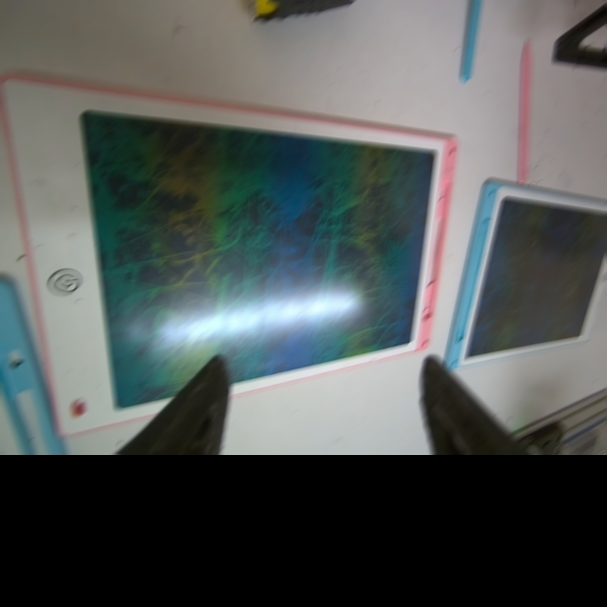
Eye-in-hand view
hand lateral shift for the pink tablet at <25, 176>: Left: 150 millimetres
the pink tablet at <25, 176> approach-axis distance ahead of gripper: 62 millimetres
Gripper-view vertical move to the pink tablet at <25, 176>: Up
